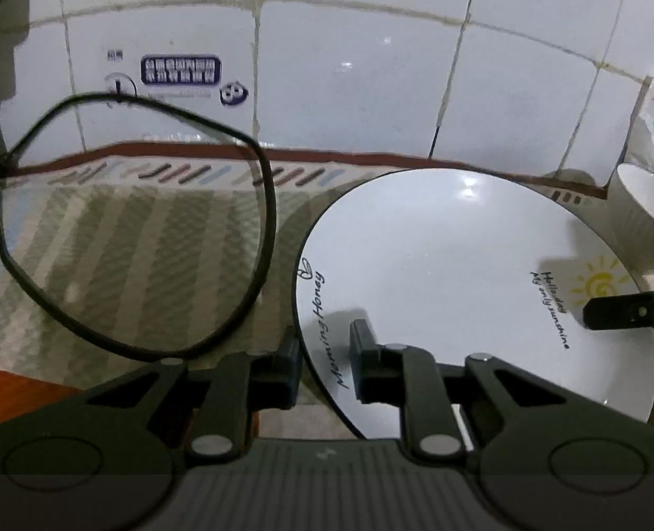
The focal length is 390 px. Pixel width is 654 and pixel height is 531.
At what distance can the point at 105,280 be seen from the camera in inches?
7.73

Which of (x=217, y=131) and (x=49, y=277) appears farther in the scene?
(x=217, y=131)

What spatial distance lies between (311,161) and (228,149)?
6.6 centimetres

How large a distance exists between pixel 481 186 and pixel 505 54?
0.127 m

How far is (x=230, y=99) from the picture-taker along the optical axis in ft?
0.890

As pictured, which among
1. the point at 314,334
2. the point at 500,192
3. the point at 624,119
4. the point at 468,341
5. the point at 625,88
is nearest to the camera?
the point at 314,334

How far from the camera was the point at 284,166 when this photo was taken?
289 millimetres

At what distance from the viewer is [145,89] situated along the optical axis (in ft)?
0.834

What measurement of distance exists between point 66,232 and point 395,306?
0.694 feet

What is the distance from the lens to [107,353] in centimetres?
16.9

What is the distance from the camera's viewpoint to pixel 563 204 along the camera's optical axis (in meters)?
0.307

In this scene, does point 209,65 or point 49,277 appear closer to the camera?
point 49,277

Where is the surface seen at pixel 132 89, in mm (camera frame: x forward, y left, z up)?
(252, 151, 134)

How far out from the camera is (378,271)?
0.662ft

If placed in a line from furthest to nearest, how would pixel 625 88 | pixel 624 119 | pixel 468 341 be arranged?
pixel 624 119
pixel 625 88
pixel 468 341

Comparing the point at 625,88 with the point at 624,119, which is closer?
the point at 625,88

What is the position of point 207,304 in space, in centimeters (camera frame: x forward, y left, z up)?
(19.8, 6.2, -2.1)

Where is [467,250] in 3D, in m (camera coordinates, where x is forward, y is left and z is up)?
(0.223, -0.084, 0.009)

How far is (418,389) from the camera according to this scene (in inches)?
3.34

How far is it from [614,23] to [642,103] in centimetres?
10.0

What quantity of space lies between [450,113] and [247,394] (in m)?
0.289

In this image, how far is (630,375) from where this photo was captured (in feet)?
0.508

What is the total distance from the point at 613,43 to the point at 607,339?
273 millimetres
